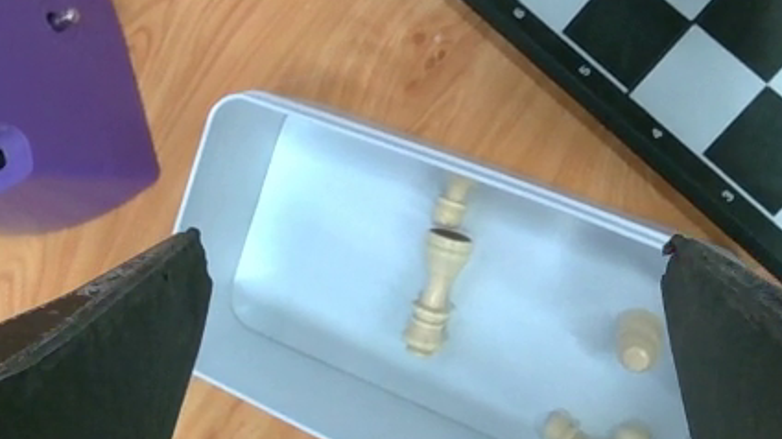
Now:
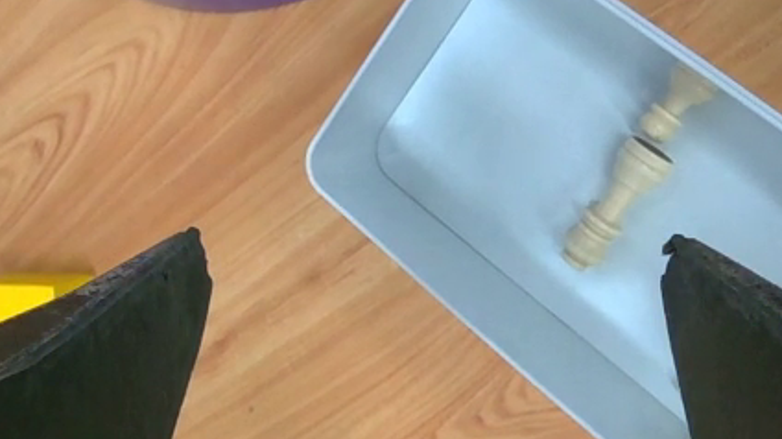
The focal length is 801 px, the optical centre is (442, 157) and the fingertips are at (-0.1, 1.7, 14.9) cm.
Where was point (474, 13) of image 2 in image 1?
[278, 164]
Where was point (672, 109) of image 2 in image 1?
[454, 197]
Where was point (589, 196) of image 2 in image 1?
[415, 290]
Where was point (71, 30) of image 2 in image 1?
out of view
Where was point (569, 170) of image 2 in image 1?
[392, 272]
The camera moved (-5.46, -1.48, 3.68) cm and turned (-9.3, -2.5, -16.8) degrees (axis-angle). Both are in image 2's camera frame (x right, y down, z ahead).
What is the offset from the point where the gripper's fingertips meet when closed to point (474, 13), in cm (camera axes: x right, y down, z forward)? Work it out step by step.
Same point in image 1: (278, 164)
Lens distortion: small
With the camera's turn undone = (278, 164) rotated by (9.3, 2.5, 16.8) degrees = (335, -8)
Shift in x = 335 − 474 = -139 px
Pixels from centre = 335 − 442 = -107 px
Depth = (focal length × move right − pixels from centre × move ahead) / shift = (801 × (-5.46) − (-107) × 3.68) / (-139) = (-4373.46 − (-393.76)) / (-139) = -3979.7 / (-139) = 28.6 cm
Right of the camera = (x − centre x) × depth / focal length = (474 − 442) × 28.6 / 801 = 1.1 cm
Down from the camera = (y − centre y) × depth / focal length = (13 − 157) × 28.6 / 801 = -5.1 cm
Offset = (right, down, depth) − fingertips = (1.1, -5.1, 28.6) − (-0.1, 1.7, 14.9) = (1.2, -6.8, 13.7) cm
If I closed now, would that point be between the fingertips? no
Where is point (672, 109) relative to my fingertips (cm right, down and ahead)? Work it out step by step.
Same point in image 1: (454, 197)
Lens distortion: small
With the camera's turn undone = (454, 197) rotated by (9.3, 2.5, 16.8) degrees = (496, 75)
Shift in x = 496 − 672 = -176 px
Pixels from centre = 496 − 442 = 54 px
Depth = (focal length × move right − pixels from centre × move ahead) / shift = (801 × (-5.46) − 54 × 3.68) / (-176) = (-4373.46 − 198.72) / (-176) = -4572.18 / (-176) = 26.0 cm
Right of the camera = (x − centre x) × depth / focal length = (672 − 442) × 26.0 / 801 = 7.5 cm
Down from the camera = (y − centre y) × depth / focal length = (109 − 157) × 26.0 / 801 = -1.6 cm
Offset = (right, down, depth) − fingertips = (7.5, -1.6, 26.0) − (-0.1, 1.7, 14.9) = (7.6, -3.3, 11.1) cm
If I closed now, would that point be between the fingertips? no
